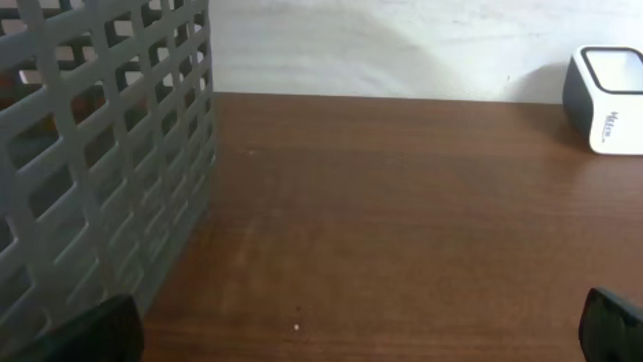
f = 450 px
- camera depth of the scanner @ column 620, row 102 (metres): 0.44
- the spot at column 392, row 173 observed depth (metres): 0.46
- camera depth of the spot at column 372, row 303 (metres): 0.32
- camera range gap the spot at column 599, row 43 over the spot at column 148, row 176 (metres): 0.26
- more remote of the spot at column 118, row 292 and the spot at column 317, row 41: spot at column 317, row 41
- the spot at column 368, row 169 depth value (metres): 0.47
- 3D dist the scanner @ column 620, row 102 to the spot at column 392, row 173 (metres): 0.26
